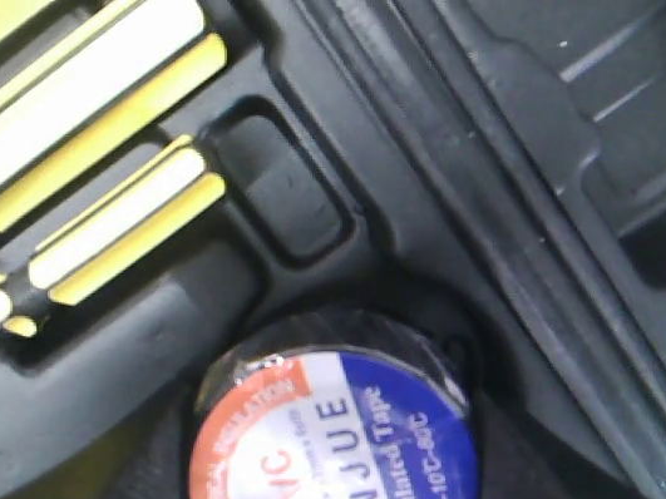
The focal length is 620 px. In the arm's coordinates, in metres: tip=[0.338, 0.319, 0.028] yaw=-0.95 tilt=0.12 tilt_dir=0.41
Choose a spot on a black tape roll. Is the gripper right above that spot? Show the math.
Black tape roll: pixel (335, 470)
Where the gripper would land: (322, 448)
Error right in the picture ≈ 0.002 m
Error up in the picture ≈ 0.004 m
Picture right, in the arm's axes = (cos(yaw), sin(yaw)) = (cos(-0.95), sin(-0.95)) = (0.582, -0.813)
Picture up, in the arm's axes = (-sin(yaw), cos(yaw)) = (0.813, 0.582)
Move = error right × picture right + error up × picture up = 0.002 × (0.582, -0.813) + 0.004 × (0.813, 0.582) = (0.004, 0.001) m
New position = tip + move = (0.338, 0.319) + (0.004, 0.001) = (0.342, 0.320) m
Distance to move = √(0.004² + 0.001²) = 0.004 m
Lined up (within 0.02 m)? 0.004 < 0.02, so yes
